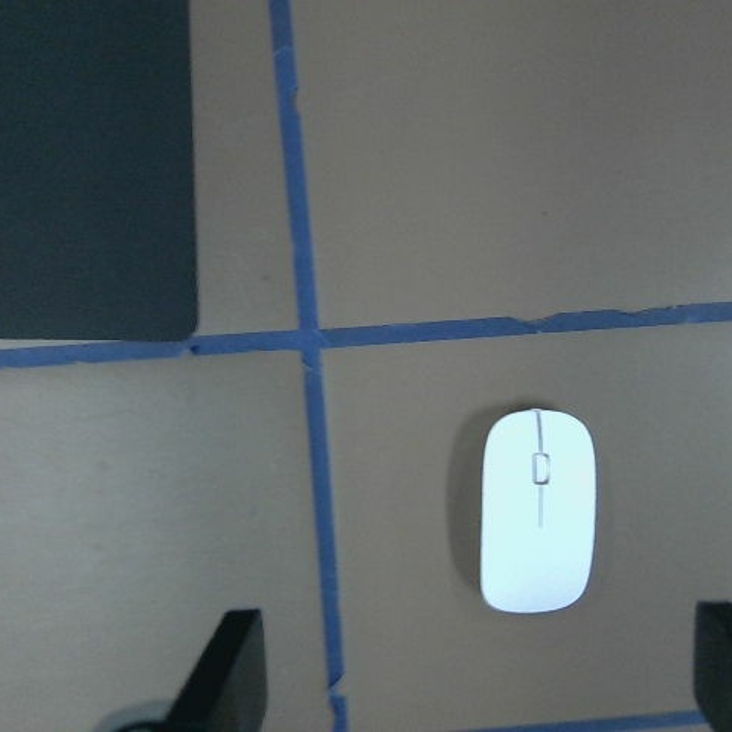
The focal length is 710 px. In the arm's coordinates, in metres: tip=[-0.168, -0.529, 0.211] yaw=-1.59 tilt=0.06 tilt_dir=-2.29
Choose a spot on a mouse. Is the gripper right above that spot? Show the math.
Mouse: at (539, 453)
Where the gripper would land: (427, 416)
Error right in the image ≈ 0.054 m
Error up in the image ≈ -0.017 m
Image right, in the arm's axes = (cos(yaw), sin(yaw)) = (cos(-1.59), sin(-1.59)) = (-0.019, -1.000)
Image up, in the arm's axes = (-sin(yaw), cos(yaw)) = (1.000, -0.019)
Move = error right × image right + error up × image up = 0.054 × (-0.019, -1.000) + (-0.017) × (1.000, -0.019) = (-0.018, -0.054) m
Target = tip + move = (-0.168, -0.529) + (-0.018, -0.054) = (-0.186, -0.583) m
Distance to move = √((-0.018)² + (-0.054)²) = 0.057 m
Lined up (within 0.02 m)? 0.057 ≥ 0.02, so no
